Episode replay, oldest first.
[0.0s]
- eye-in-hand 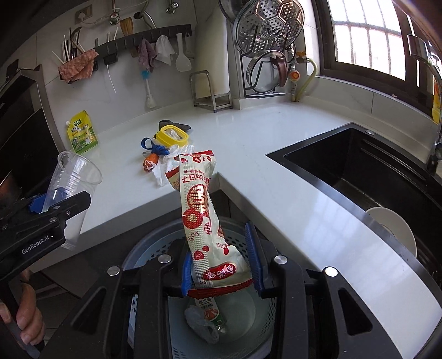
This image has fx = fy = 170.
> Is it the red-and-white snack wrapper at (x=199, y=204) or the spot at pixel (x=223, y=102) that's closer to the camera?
The red-and-white snack wrapper at (x=199, y=204).
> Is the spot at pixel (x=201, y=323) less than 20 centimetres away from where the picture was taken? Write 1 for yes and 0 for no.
0
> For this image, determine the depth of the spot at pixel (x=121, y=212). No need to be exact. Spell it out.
Twenty-three centimetres.
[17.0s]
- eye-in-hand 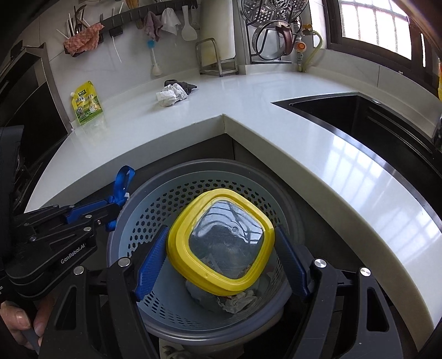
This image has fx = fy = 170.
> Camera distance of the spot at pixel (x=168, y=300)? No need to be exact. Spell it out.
Twenty-five centimetres.
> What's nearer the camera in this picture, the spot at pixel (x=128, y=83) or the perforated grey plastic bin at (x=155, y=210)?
The perforated grey plastic bin at (x=155, y=210).
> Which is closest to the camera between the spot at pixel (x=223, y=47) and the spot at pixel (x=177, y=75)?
The spot at pixel (x=223, y=47).
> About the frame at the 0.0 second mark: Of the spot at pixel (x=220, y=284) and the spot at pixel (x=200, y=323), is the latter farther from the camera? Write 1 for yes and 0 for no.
1
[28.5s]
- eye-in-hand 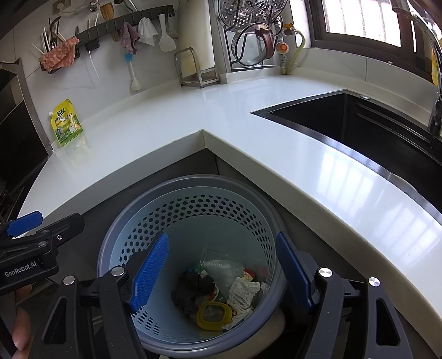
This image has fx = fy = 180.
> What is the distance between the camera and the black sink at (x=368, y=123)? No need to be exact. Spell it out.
Forty centimetres.
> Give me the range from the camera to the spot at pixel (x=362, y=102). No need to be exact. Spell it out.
Thirty-nine centimetres.
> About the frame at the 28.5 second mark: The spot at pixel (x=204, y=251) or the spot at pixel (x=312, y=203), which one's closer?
The spot at pixel (x=312, y=203).
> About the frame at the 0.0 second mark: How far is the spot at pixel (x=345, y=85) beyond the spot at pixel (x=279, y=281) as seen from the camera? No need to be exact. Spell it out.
Thirty-six centimetres.
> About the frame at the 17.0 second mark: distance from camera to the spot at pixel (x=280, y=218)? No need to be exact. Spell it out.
Twenty-two centimetres.
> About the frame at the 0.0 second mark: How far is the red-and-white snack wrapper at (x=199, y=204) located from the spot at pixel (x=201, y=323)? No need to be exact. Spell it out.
Thirty-eight centimetres.
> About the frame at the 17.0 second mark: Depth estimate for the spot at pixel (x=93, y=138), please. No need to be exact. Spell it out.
Thirty-two centimetres.
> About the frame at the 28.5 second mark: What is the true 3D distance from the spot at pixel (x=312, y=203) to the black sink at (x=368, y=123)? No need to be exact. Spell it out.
Forty-nine centimetres.
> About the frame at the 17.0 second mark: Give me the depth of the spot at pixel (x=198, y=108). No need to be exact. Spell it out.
Thirty centimetres.
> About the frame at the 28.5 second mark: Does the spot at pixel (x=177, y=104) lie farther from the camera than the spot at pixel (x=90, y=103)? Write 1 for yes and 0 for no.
0
